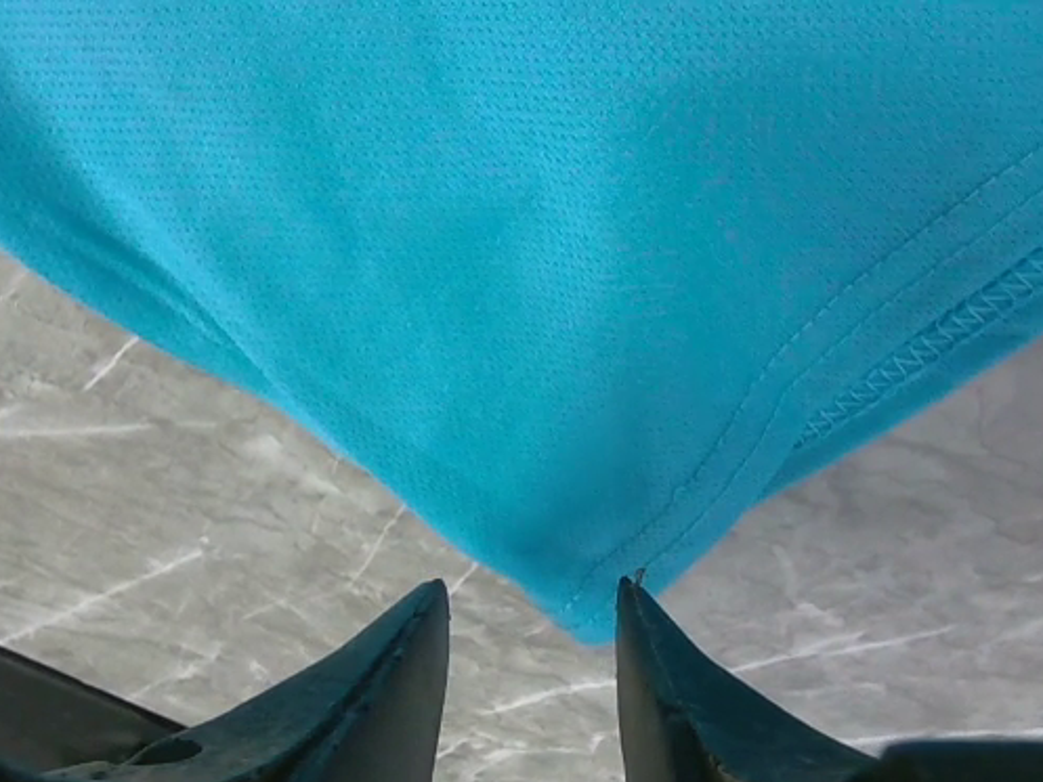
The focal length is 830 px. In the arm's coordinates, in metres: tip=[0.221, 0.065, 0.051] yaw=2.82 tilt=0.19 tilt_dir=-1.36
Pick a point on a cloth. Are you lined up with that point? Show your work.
Cloth: pixel (594, 267)
Spot straight below the gripper: (551, 475)
Error right in the image ~ 0.008 m
Error up in the image ~ 0.048 m
Image right, in the arm's axes = (cos(yaw), sin(yaw)) = (cos(2.82), sin(2.82)) = (-0.949, 0.316)
Image up, in the arm's axes = (-sin(yaw), cos(yaw)) = (-0.316, -0.949)
Move = error right * image right + error up * image up = 0.008 * (-0.949, 0.316) + 0.048 * (-0.316, -0.949) = (-0.023, -0.043) m
New position = tip + move = (0.221, 0.065) + (-0.023, -0.043) = (0.198, 0.022) m
Distance to move = sqrt((-0.023)**2 + (-0.043)**2) = 0.049 m
Lined up (within 0.02 m)? 0.049 >= 0.02, so no
